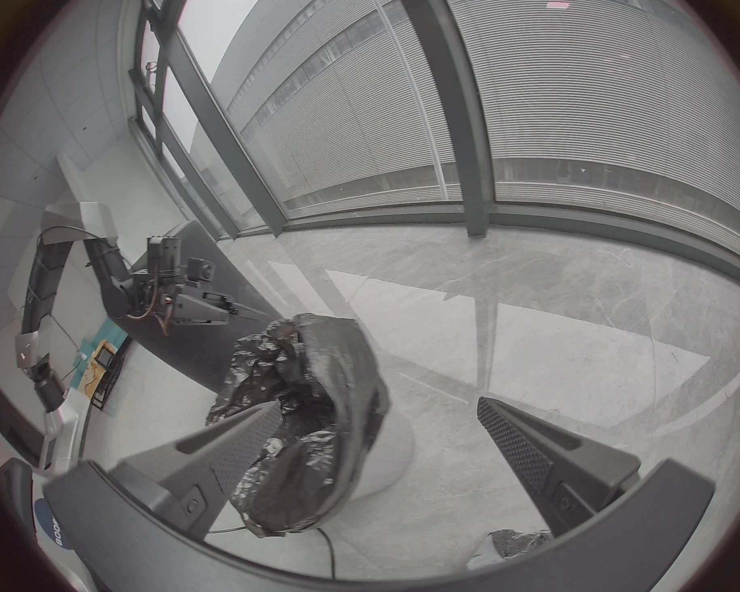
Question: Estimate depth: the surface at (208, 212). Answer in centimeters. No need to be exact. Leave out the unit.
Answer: 246

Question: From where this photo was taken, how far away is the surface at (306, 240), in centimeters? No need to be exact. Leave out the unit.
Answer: 122

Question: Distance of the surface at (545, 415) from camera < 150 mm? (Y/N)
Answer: N

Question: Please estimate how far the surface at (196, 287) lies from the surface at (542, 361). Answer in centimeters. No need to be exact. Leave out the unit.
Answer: 59

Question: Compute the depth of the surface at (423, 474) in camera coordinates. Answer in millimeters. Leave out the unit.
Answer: 279

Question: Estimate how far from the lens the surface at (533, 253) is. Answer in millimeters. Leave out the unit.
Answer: 482

